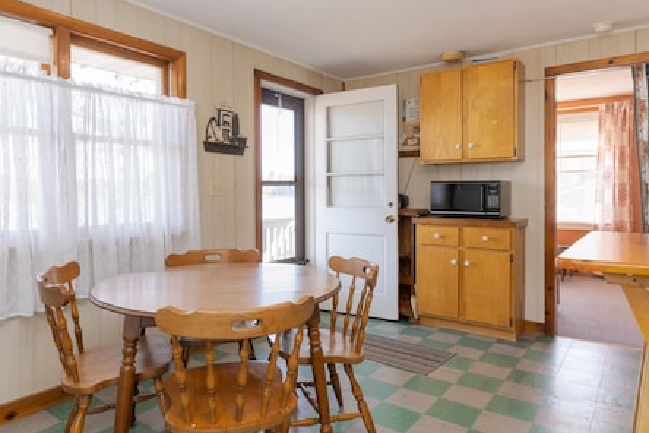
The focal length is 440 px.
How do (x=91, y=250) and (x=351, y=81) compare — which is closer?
(x=91, y=250)

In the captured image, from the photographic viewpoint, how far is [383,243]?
13.3ft

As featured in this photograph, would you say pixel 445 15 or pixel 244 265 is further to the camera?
pixel 445 15

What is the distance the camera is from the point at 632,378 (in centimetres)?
287

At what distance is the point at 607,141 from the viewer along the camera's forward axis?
6.02 metres

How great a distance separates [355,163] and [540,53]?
1812 mm

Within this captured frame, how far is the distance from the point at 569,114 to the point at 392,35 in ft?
13.5

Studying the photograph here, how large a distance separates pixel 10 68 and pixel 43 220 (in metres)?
0.78

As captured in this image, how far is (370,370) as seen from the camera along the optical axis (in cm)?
294

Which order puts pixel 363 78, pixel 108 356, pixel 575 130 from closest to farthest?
pixel 108 356 → pixel 363 78 → pixel 575 130

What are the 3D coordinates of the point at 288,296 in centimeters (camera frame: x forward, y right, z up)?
(176, -15, -32)

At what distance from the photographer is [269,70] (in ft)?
12.4

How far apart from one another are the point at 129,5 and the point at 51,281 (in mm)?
1847

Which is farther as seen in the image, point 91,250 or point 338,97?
point 338,97

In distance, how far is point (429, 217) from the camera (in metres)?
4.01

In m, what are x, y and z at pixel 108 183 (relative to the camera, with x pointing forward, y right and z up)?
(2.52, -1.28, 0.20)

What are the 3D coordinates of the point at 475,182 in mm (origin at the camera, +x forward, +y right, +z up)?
(3764, 1277, 298)

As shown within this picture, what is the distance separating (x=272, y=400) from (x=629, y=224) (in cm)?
605

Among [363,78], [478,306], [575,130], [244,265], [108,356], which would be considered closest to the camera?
[108,356]

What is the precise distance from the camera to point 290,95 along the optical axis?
14.1 feet

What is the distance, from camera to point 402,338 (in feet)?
11.7

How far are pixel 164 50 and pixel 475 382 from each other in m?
2.94

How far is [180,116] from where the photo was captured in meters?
2.91
